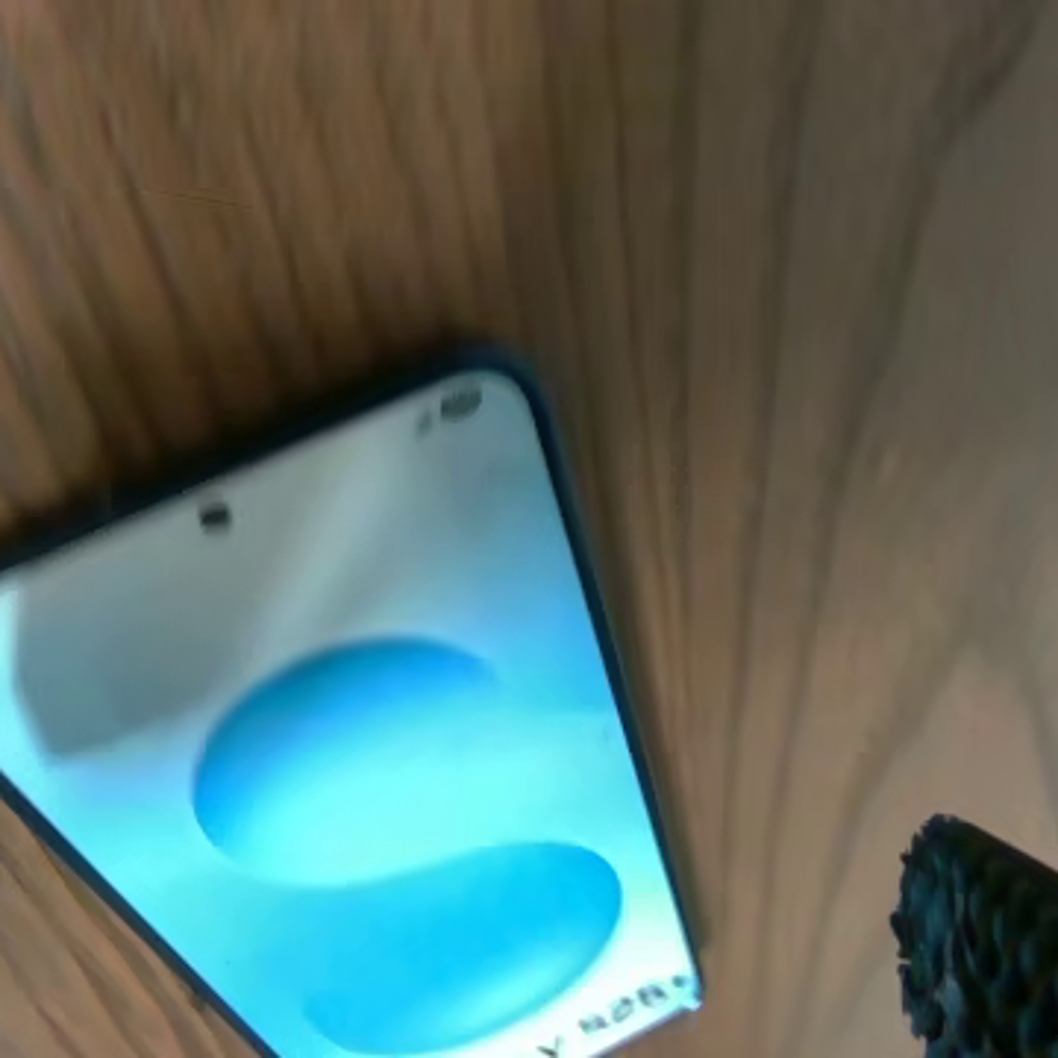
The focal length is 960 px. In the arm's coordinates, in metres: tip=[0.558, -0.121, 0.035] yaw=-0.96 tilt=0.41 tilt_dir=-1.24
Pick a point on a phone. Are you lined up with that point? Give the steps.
Phone: at (268, 680)
Going straight down, the gripper lands at: (357, 699)
Error right in the picture ≈ -0.010 m
Error up in the picture ≈ 0.006 m
Picture right, in the arm's axes = (cos(yaw), sin(yaw)) = (cos(-0.96), sin(-0.96)) = (0.574, -0.819)
Picture up, in the arm's axes = (-sin(yaw), cos(yaw)) = (0.819, 0.574)
Move = error right · picture right + error up · picture up = -0.010 · (0.574, -0.819) + 0.006 · (0.819, 0.574) = (-0.001, 0.012) m
Target = tip + move = (0.558, -0.121) + (-0.001, 0.012) = (0.557, -0.109) m
Length of the move = √((-0.001)² + 0.012²) = 0.012 m
Lined up (within 0.02 m)? 0.012 < 0.02, so yes
